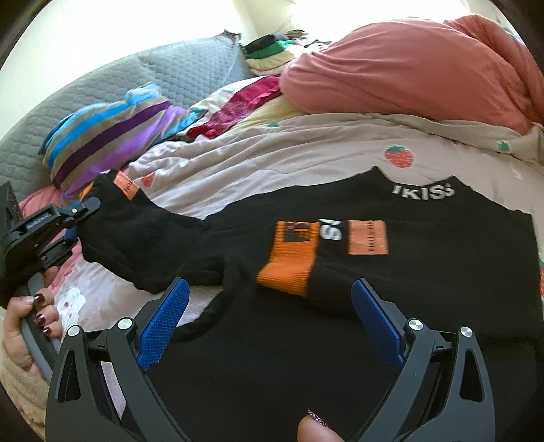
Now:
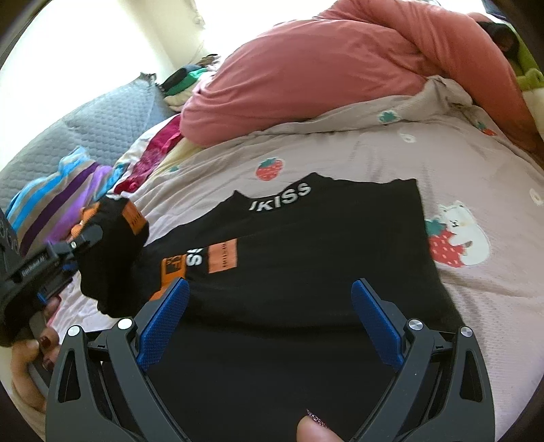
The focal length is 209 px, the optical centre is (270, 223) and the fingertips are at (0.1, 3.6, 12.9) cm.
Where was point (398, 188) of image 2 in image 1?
[520, 218]
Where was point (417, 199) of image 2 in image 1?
[533, 234]
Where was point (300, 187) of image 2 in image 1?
[446, 187]
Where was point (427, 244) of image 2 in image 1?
[538, 277]
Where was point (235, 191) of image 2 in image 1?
[374, 167]
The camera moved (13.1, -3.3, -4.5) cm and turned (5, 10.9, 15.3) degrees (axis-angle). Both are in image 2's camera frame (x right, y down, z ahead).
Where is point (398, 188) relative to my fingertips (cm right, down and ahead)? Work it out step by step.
Same point in image 1: (520, 218)
Lens distortion: too large to triangulate
Estimated depth ~ 21.6 cm
Right of the camera ~ 15.4 cm
Down from the camera ~ -4.2 cm
Offset = (right, down, depth) - fingertips = (15.4, -4.2, 21.6) - (0.1, 3.6, 12.9) = (15.3, -7.8, 8.7) cm
Would closing now pinch that exact spot? no
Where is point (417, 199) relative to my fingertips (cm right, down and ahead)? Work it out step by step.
Same point in image 1: (533, 234)
Lens distortion: too large to triangulate
Estimated depth ~ 19.5 cm
Right of the camera ~ 16.9 cm
Down from the camera ~ -2.7 cm
Offset = (right, down, depth) - fingertips = (16.9, -2.7, 19.5) - (0.1, 3.6, 12.9) = (16.8, -6.3, 6.6) cm
Would closing now pinch that exact spot? no
